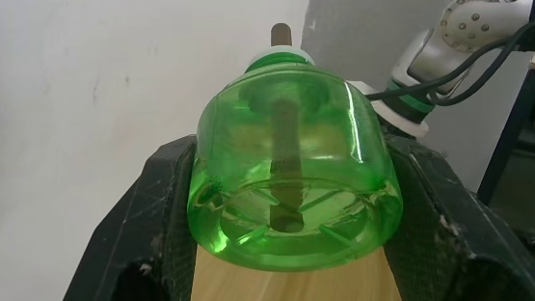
Query: Next: overall length of the green liquid bottle at pixel <295, 191>. Reply in plain English.
Result: I'd say 0.056 metres.
Query: In this image, is the green liquid bottle at pixel <295, 191> narrower than 0.093 metres? Reply YES or NO.
Result: YES
